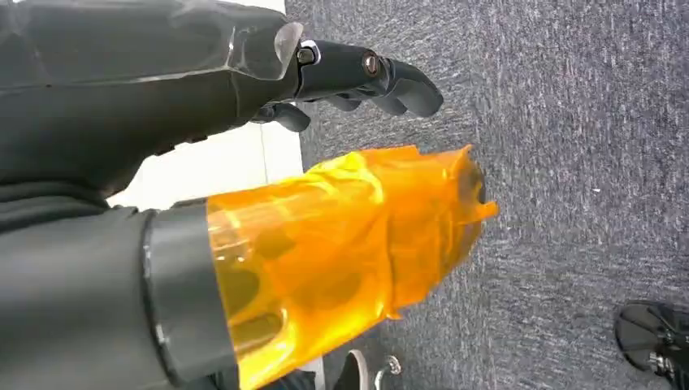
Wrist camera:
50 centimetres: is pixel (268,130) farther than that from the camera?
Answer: Yes
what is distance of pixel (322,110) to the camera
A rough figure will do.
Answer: ~83 centimetres
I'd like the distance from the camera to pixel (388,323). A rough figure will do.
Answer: ~77 centimetres
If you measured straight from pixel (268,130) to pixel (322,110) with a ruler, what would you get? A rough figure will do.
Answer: ~18 centimetres
